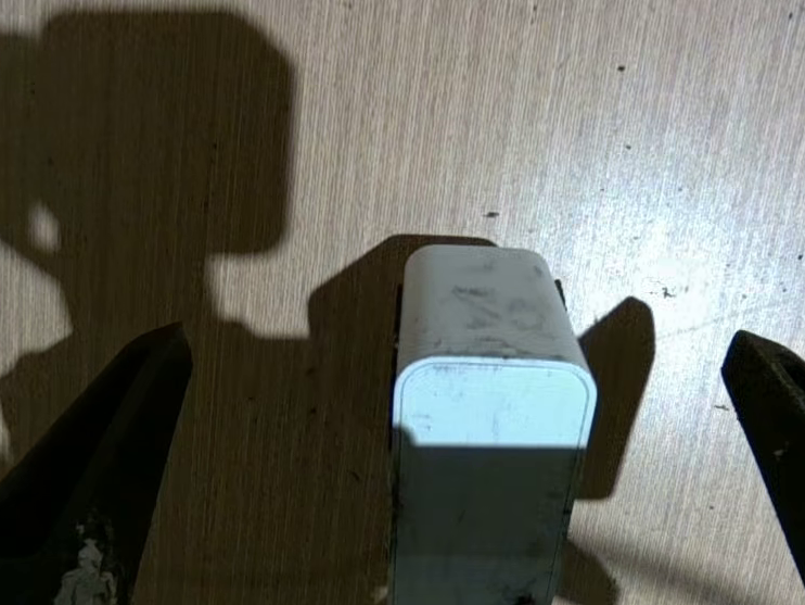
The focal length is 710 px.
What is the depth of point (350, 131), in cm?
14.3
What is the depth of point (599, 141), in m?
0.143
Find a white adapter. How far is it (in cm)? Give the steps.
Location: (492, 383)
Opposite edges: (393, 434), (583, 449)
Size in pixels = √((583 - 393)² + (449 - 434)²) = 191 px
Physical size ≈ 2.7 cm
Distance from the camera = focal length × physical size / size in pixels = 710 × 2.7 / 191 = 10.0 cm
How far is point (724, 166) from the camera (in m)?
0.143
